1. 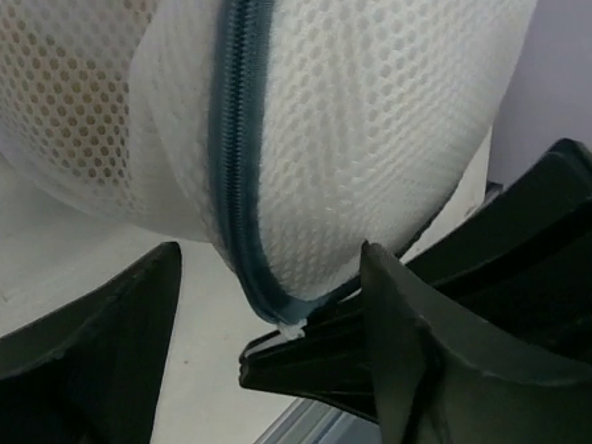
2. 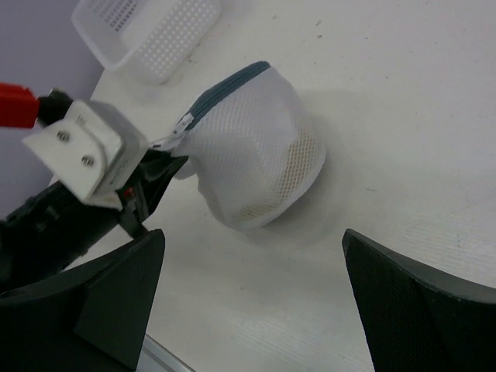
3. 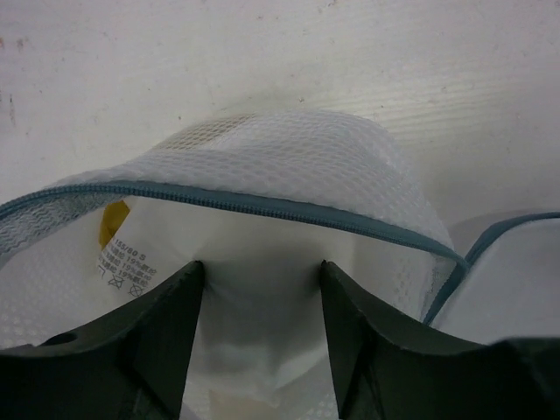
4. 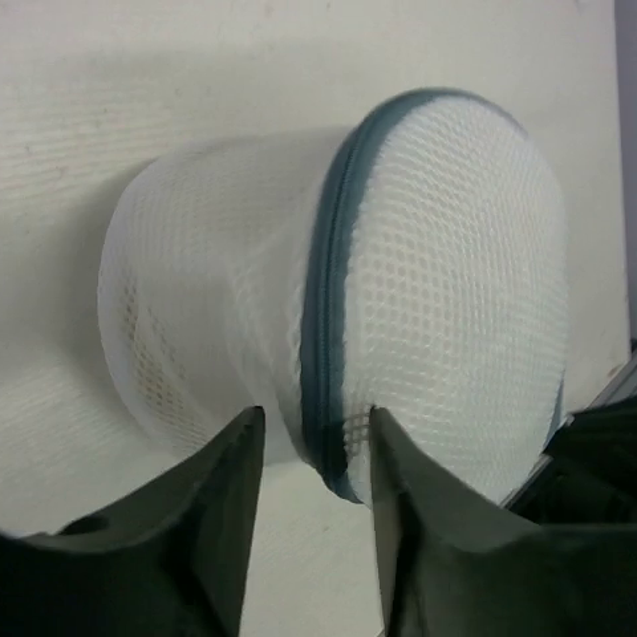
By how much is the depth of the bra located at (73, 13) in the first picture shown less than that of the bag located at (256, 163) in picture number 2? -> 6.6 inches
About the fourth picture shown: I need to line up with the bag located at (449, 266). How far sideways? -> 1.6 inches right
